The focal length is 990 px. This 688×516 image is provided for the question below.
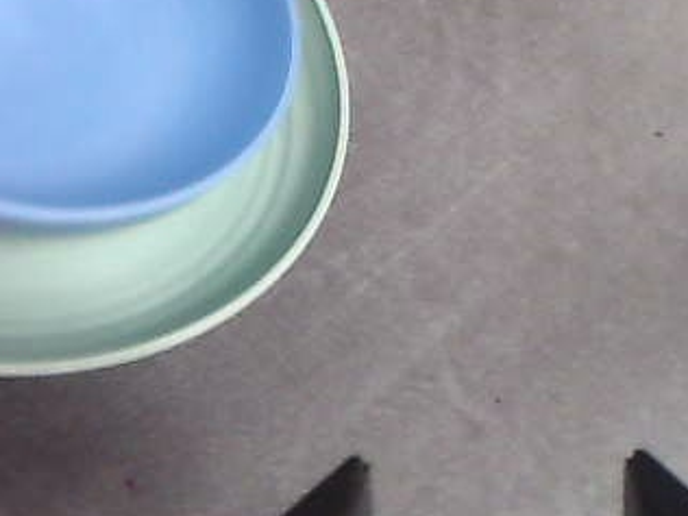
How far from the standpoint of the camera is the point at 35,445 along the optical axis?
0.309m

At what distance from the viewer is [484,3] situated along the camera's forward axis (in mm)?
437

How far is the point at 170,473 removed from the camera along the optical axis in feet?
1.032

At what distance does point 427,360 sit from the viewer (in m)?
0.355

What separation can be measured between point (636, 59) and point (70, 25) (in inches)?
10.22

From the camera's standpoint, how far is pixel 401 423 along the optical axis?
34.2 centimetres

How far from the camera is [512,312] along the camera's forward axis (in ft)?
1.227

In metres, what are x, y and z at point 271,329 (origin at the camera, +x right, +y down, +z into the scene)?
(-0.024, 0.024, 0.344)

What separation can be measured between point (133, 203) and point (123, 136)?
1.35 inches

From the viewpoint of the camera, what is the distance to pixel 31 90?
0.308m

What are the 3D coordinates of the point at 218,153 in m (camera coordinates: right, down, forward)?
(-0.036, -0.031, 0.298)

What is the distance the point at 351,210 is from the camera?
1.223 feet

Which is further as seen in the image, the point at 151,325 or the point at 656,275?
the point at 656,275

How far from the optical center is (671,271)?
0.405 m

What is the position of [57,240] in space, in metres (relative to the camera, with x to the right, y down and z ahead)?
(-0.076, -0.005, 0.282)

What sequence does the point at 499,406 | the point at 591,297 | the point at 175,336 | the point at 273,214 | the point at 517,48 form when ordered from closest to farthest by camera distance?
the point at 175,336 < the point at 273,214 < the point at 499,406 < the point at 591,297 < the point at 517,48

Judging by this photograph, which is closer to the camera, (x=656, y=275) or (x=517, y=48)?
(x=656, y=275)

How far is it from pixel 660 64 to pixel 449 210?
0.150 metres

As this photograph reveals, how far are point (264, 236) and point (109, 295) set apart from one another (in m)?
0.048

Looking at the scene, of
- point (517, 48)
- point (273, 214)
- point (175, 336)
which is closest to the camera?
point (175, 336)

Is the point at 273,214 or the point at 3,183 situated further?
the point at 273,214

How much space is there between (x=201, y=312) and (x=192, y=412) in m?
0.050

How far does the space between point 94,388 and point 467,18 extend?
0.731 ft
